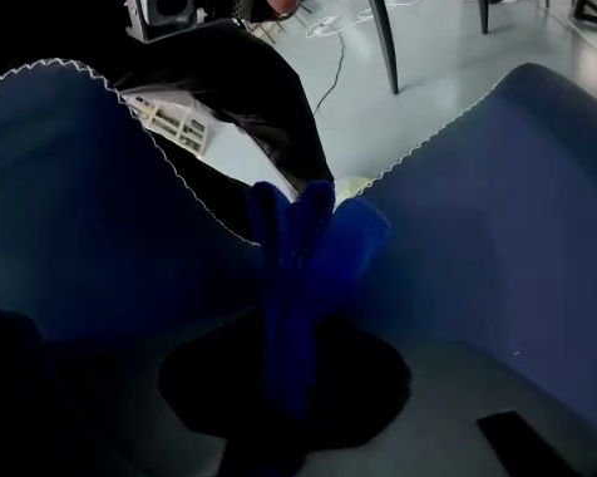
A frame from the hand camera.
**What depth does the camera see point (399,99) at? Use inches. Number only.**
21.8

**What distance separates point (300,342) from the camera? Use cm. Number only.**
10.2

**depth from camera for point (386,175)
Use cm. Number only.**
16.3

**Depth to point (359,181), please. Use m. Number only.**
0.597

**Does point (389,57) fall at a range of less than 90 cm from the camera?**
yep

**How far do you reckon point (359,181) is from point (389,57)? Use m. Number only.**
0.422

